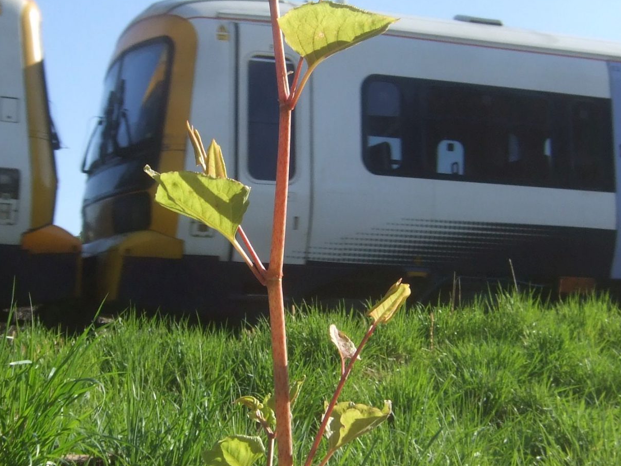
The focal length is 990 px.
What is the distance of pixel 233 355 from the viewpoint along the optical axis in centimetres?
411

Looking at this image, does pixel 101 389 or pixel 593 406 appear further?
pixel 593 406

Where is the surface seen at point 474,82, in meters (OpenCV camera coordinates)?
(1.45, -1.34, 8.84)

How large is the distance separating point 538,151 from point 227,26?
3.06 metres

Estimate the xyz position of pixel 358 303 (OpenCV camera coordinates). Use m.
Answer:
(0.37, 0.56, 7.99)

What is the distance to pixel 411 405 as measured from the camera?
3.55 meters

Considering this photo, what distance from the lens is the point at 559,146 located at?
9104 millimetres

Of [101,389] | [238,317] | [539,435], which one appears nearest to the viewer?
[101,389]

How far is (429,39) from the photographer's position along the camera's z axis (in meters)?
8.71

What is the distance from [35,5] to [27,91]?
0.78 metres

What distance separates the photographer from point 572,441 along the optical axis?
3240mm

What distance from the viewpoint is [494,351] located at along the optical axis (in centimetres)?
454

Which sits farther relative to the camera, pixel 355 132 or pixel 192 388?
pixel 355 132

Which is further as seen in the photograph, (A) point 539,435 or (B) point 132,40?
(B) point 132,40

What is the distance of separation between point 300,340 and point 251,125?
3.62m

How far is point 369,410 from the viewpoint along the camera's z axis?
117 cm

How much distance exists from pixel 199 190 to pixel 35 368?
1497mm

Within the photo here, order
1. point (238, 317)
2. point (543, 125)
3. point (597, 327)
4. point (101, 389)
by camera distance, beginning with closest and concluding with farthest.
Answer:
point (101, 389) → point (597, 327) → point (238, 317) → point (543, 125)

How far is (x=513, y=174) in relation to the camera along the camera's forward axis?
29.1ft

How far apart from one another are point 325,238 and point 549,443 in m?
4.75

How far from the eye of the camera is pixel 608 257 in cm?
911

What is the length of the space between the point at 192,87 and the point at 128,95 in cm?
90

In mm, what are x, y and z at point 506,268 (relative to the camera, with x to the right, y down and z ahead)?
(1680, 295, 8660)
